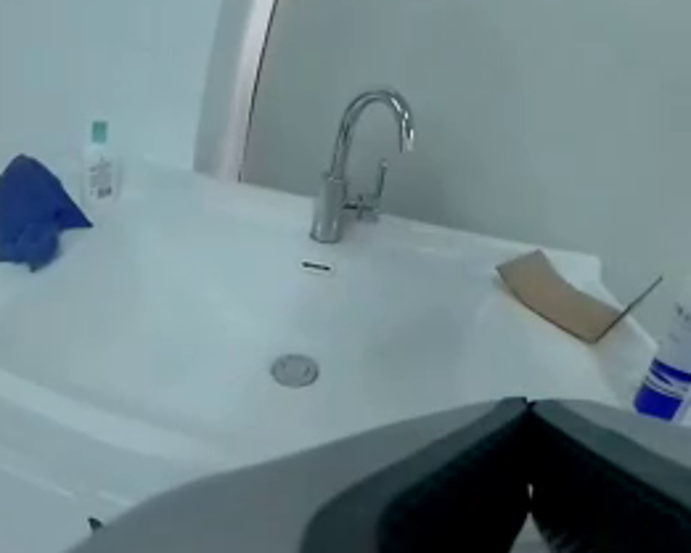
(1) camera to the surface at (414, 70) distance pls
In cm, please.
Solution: 77.5 cm
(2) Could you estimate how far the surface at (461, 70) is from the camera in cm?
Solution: 75.6 cm
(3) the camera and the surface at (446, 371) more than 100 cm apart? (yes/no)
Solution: no
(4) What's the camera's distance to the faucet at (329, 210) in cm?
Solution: 66.3 cm
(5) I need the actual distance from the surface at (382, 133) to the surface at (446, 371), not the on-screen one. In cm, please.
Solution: 56.8 cm
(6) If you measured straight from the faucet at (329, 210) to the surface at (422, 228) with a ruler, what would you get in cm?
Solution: 16.9 cm
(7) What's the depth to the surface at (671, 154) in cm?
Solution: 74.3 cm
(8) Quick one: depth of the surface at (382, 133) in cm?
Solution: 84.3 cm
